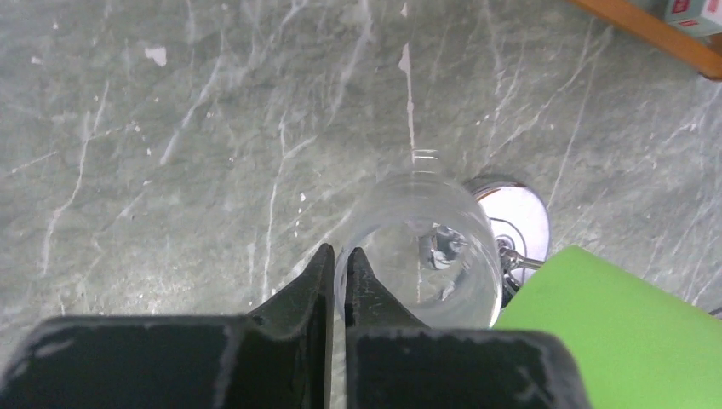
Q: does the camera sit more than 14 centimeters from point 340,55
A) Yes
B) No
A: A)
Q: Compared to point 71,114, how much farther from the lens is point 685,47?
A) 7.4 centimeters
B) 16.0 centimeters
A: B)
Q: Can you estimate how far point 77,130 is from point 340,55?
A) 18.0 centimeters
B) 25.4 centimeters
A: A)
Q: Point 386,111 or point 158,224: which one is nearer the camera?
A) point 158,224
B) point 386,111
A: A)
Q: What's the range from the camera to point 120,278?
A) 55.8 centimeters
B) 25.6 centimeters
A: B)
Q: Say the depth of point 77,130.
A) 22.5 centimeters
B) 32.4 centimeters
A: A)
